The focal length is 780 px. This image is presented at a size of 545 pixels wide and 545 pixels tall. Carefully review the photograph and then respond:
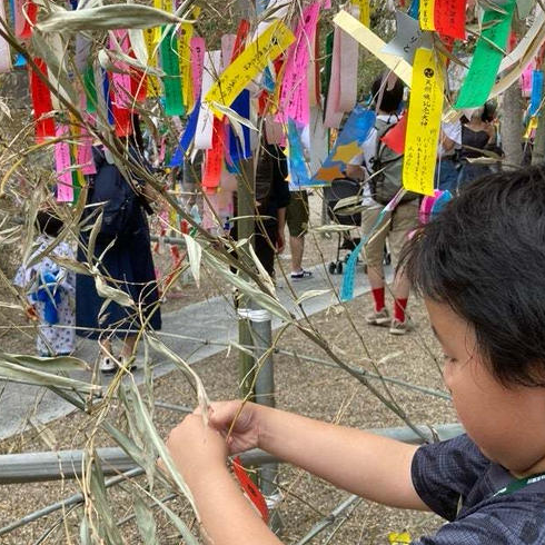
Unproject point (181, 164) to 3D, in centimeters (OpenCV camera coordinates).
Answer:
(-34, -41, 292)

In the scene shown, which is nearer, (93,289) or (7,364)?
(7,364)

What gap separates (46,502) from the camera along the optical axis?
264cm

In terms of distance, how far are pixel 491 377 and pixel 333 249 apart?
266 inches

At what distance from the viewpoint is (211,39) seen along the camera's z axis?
2.40 meters

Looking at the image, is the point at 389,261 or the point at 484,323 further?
the point at 389,261

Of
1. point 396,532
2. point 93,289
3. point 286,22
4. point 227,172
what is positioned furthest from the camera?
point 93,289

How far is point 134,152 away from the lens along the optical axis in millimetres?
1580

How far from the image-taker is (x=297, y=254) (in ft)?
18.9

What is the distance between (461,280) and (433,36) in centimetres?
47

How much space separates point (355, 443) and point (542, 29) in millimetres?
622

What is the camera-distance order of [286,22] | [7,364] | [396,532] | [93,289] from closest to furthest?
1. [7,364]
2. [286,22]
3. [396,532]
4. [93,289]

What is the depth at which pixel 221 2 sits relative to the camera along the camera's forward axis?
2106 millimetres

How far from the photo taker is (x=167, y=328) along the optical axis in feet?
15.0

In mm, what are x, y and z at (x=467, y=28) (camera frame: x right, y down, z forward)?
(288, -360, 1152)

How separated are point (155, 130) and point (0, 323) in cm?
61

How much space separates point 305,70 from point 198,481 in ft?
2.94

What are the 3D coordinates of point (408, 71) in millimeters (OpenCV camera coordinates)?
(200, -294, 1146)

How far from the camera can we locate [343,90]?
150 centimetres

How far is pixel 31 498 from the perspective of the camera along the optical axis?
106 inches

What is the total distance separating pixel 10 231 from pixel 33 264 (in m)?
0.23

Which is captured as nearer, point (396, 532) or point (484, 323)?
point (484, 323)

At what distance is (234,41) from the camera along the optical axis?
172 centimetres
